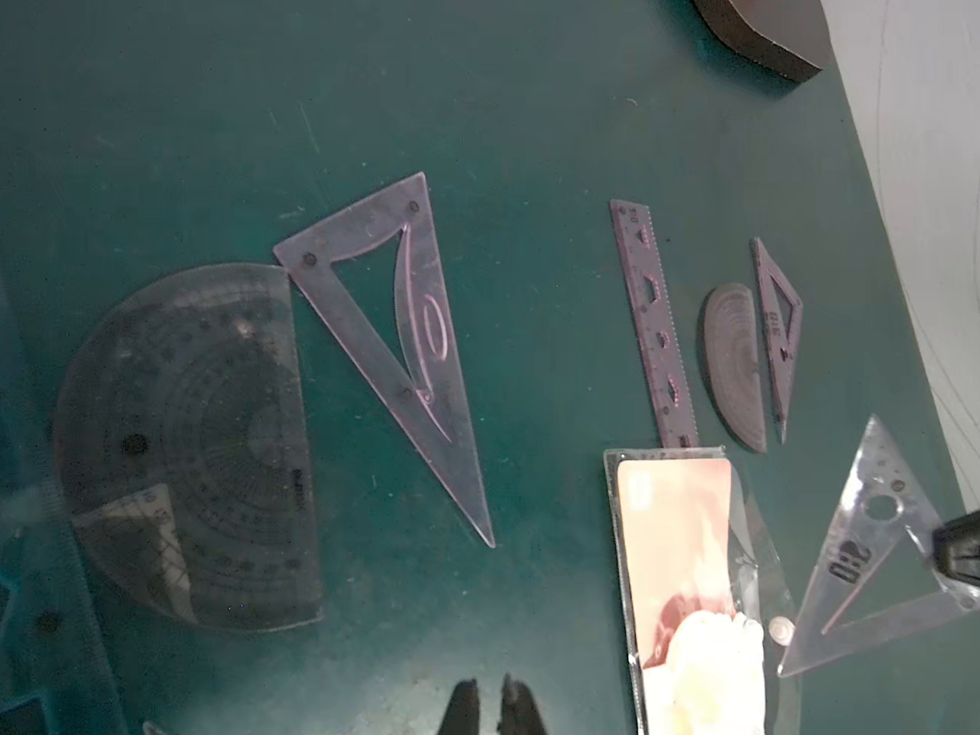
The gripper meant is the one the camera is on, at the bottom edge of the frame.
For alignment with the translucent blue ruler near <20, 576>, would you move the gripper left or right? To reach the translucent blue ruler near <20, 576>, the hand has to go left.
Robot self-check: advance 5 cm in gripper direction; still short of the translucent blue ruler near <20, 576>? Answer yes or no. No.
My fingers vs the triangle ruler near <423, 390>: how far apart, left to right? I need to move sideways to line up with the triangle ruler near <423, 390>, and the move is 2.5 cm left.
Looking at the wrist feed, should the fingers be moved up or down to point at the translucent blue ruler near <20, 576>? Aiming the end effector at the translucent blue ruler near <20, 576> requires, in the camera image, a move up.
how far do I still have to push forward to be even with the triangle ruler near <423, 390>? For the fingertips to be even with the triangle ruler near <423, 390>, the arm must advance 9.8 cm.
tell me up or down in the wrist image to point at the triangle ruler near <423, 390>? For pointing at the triangle ruler near <423, 390>, the required shift in the wrist image is up.
